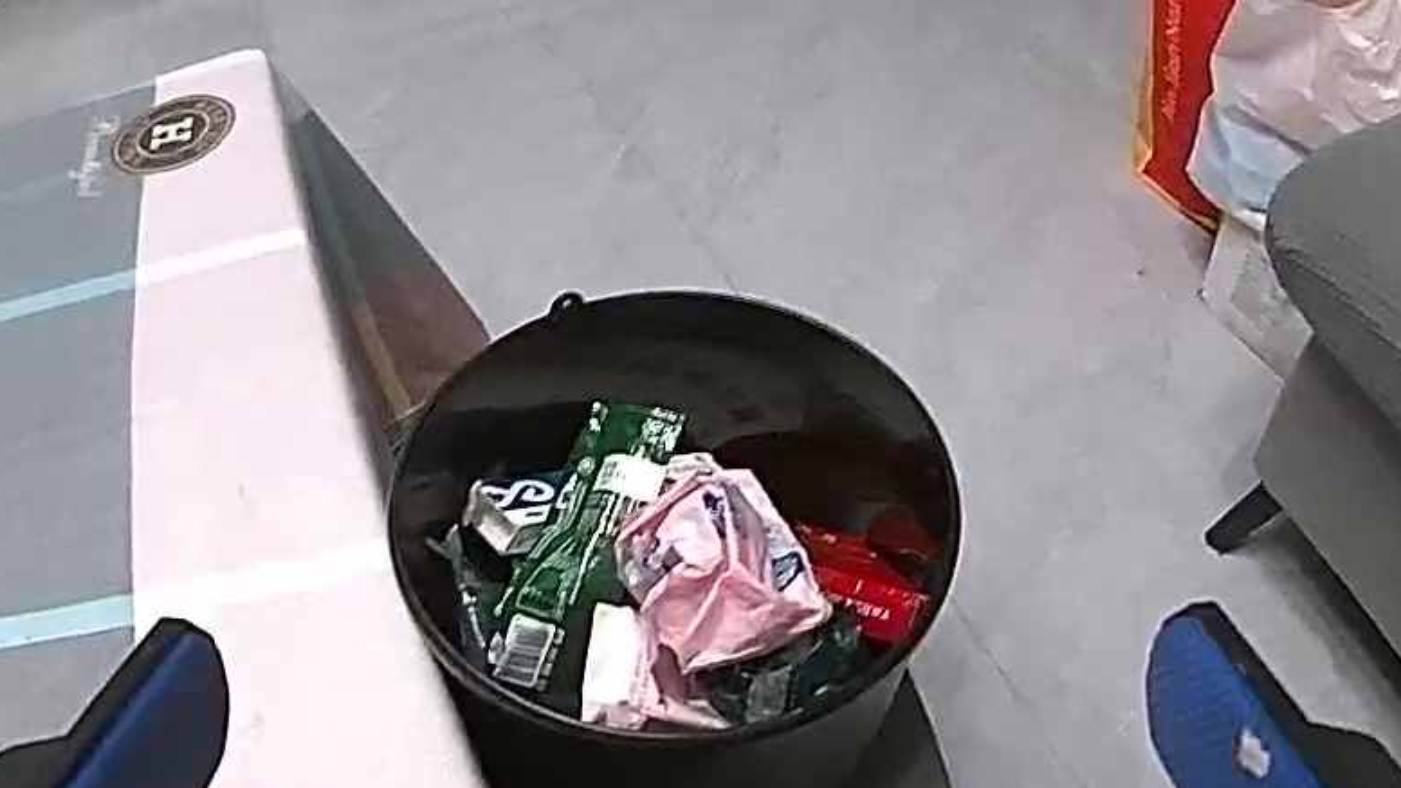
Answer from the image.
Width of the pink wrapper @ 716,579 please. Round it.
6 cm

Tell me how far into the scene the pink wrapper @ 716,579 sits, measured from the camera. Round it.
37 cm

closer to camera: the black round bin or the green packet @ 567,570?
The green packet

